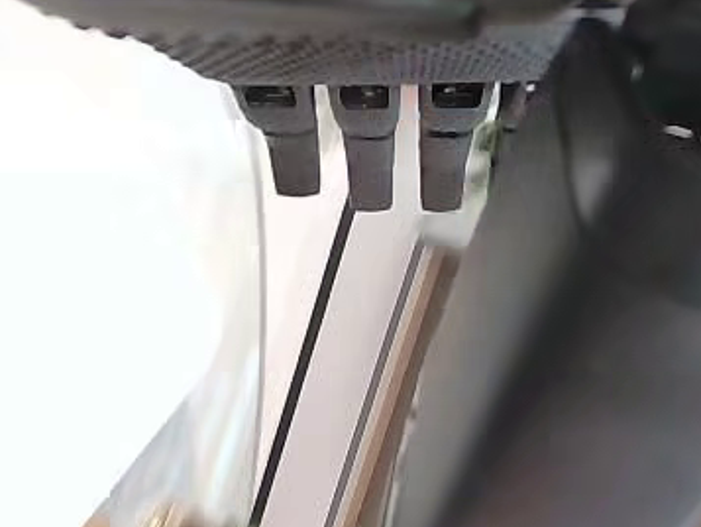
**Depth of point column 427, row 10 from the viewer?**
6.3 cm

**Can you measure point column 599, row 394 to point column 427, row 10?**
4.4 cm

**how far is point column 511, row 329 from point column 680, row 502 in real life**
2.8 cm

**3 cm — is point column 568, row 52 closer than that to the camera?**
no

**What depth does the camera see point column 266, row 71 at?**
9.4 cm

